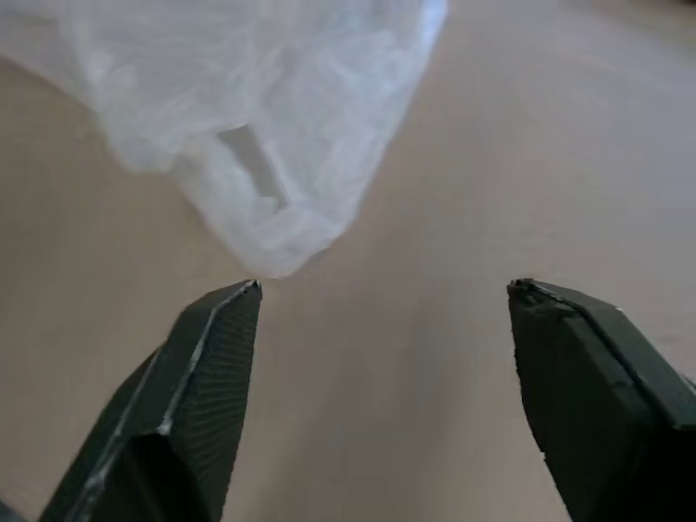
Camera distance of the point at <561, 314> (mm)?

76 millimeters

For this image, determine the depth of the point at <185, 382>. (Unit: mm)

62 millimeters

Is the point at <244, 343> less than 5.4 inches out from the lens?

yep

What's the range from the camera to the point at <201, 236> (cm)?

20.8 centimeters

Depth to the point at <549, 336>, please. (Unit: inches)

3.1 inches

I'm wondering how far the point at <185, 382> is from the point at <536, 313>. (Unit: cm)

6.6 centimeters

